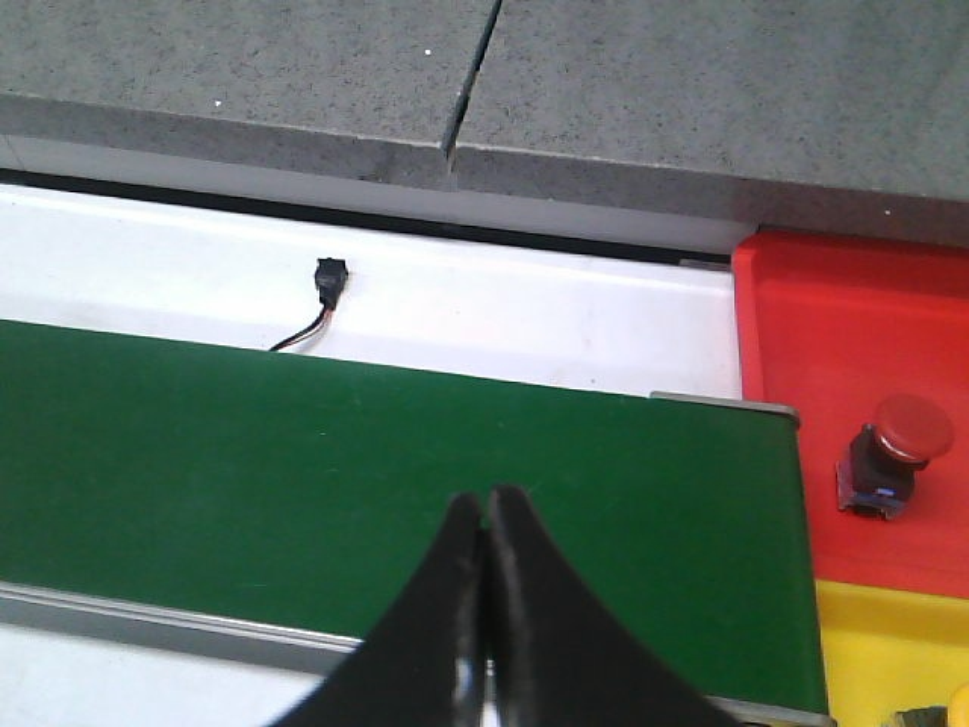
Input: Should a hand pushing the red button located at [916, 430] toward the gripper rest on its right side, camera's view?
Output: Yes.
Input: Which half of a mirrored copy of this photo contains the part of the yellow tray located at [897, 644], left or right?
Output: Left.
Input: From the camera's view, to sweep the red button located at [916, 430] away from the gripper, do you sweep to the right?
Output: Yes.
